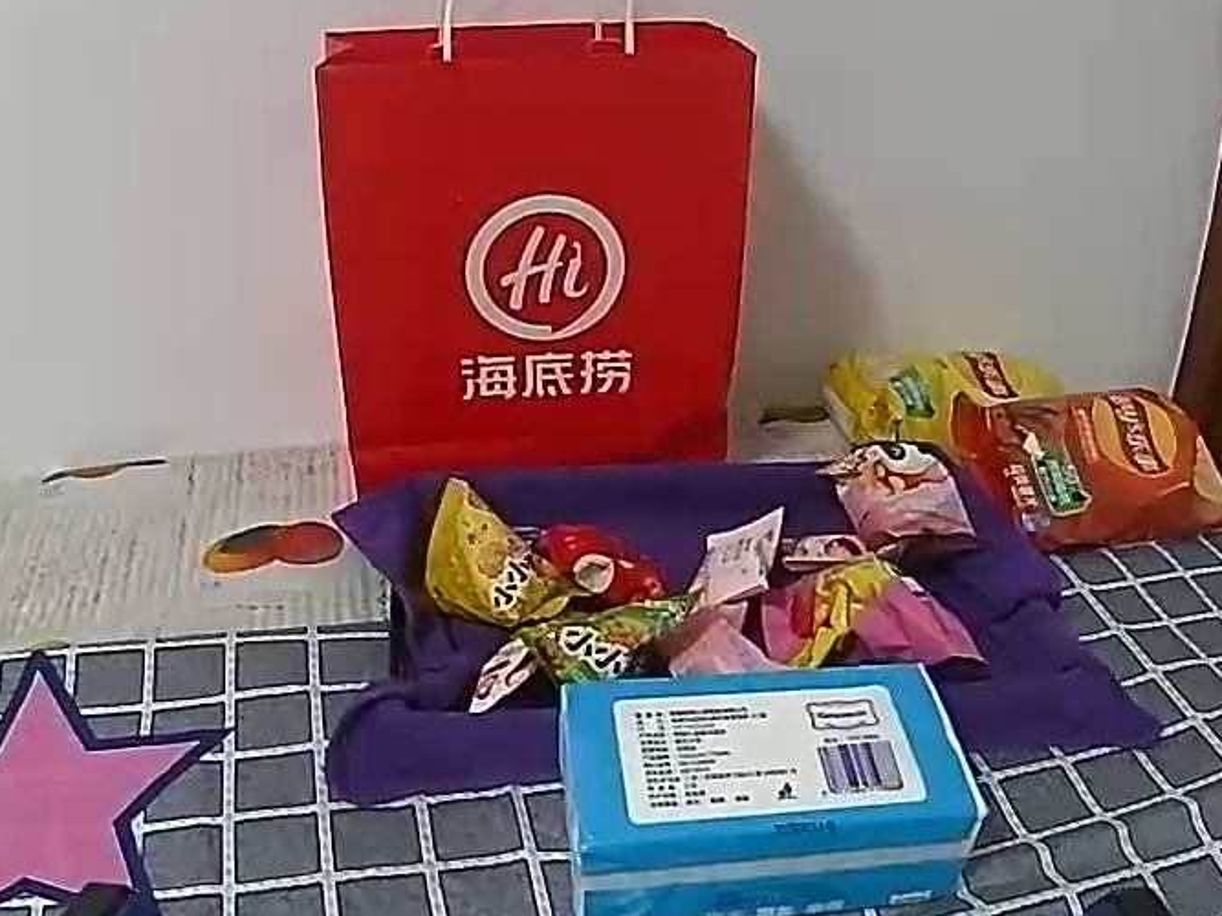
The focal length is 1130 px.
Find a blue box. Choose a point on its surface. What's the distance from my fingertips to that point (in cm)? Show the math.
Where the fingertips would meet: at (616, 873), depth ≈ 13.1 cm
Blue box: at (766, 792), depth ≈ 40.9 cm
Forward = object depth − fingertip depth = 40.9 − 13.1 = 27.8 cm
Right of the fingertips ≈ 5.5 cm
Down from the fingertips ≈ 4.4 cm
Distance = √(forward² + right² + down²) = √(27.8² + 5.5² + 4.4²) = 28.7 cm
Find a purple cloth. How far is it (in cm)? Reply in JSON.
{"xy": [1041, 693], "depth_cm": 49.6}
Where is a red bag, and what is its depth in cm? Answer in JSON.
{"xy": [532, 196], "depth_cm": 55.1}
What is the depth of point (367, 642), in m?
0.557
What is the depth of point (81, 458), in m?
0.697
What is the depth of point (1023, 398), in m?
0.724
